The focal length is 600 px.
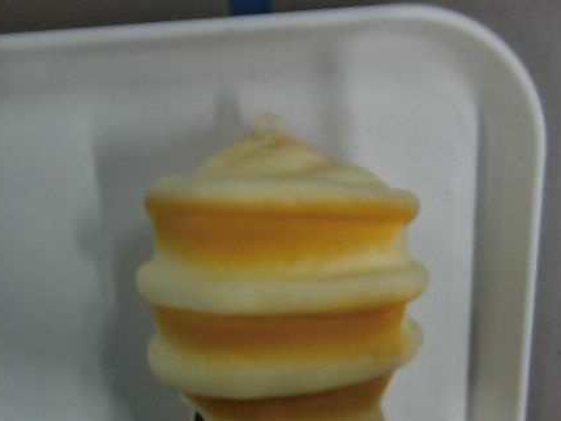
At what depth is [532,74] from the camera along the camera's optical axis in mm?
151

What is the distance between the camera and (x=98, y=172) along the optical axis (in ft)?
0.478

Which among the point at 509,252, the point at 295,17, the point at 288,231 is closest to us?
the point at 288,231

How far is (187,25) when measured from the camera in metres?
0.134

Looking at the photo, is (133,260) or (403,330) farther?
(133,260)

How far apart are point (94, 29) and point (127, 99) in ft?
0.057

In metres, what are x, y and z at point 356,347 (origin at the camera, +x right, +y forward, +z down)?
(0.015, 0.117, 0.026)

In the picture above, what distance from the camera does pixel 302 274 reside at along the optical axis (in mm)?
114

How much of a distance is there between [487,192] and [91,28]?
4.09 inches

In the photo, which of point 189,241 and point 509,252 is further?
point 509,252

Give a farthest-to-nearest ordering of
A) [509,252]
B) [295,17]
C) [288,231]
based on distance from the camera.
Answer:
[509,252] > [295,17] > [288,231]

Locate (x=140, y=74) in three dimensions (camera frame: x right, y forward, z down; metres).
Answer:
(-0.033, 0.140, -0.032)

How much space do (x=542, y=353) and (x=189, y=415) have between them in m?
0.100

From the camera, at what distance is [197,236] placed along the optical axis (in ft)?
0.379

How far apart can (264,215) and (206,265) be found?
0.050ft

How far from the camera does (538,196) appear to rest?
147mm

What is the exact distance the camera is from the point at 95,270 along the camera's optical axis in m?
0.152

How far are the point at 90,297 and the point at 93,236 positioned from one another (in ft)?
0.055

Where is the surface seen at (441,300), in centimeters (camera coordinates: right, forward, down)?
(4.3, 16.3, 2.4)

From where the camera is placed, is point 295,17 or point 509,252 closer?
point 295,17

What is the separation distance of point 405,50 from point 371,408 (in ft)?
0.267

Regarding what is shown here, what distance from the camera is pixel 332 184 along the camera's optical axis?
11.6 centimetres

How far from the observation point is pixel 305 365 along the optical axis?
4.52 inches
